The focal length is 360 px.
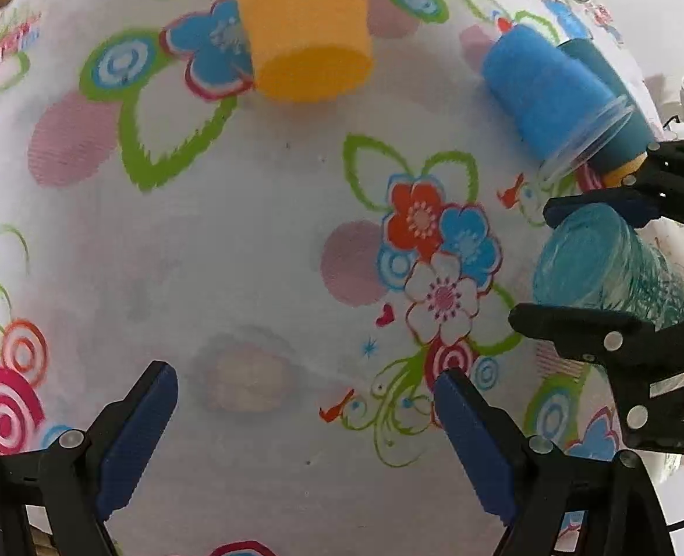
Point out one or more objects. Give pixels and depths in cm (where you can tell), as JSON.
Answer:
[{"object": "flowered tablecloth", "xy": [241, 241], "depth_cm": 14.4}, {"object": "orange cup", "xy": [305, 25], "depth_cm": 11.5}, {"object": "teal cup", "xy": [622, 140]}, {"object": "blue cup", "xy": [550, 101], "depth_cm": 15.0}]

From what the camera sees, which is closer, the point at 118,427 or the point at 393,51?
the point at 118,427

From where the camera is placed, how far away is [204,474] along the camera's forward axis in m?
0.12

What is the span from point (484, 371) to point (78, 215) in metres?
0.20

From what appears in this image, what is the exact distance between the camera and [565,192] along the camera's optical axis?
0.655ft

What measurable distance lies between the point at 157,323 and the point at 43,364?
0.200ft

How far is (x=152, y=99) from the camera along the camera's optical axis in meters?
0.14

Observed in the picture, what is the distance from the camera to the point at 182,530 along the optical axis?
0.383ft

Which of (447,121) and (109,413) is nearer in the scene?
(109,413)

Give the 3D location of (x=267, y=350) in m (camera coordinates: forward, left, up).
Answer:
(0.140, 0.030, -0.029)

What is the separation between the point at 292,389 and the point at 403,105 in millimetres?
153

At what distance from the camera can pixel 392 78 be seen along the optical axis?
0.18m

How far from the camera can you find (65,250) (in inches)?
4.84

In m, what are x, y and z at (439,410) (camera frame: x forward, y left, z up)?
(0.112, -0.034, -0.045)

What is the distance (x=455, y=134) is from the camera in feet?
0.59

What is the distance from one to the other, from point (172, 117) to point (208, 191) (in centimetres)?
4.6

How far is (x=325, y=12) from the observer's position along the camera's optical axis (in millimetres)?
115

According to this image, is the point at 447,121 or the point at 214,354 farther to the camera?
the point at 447,121
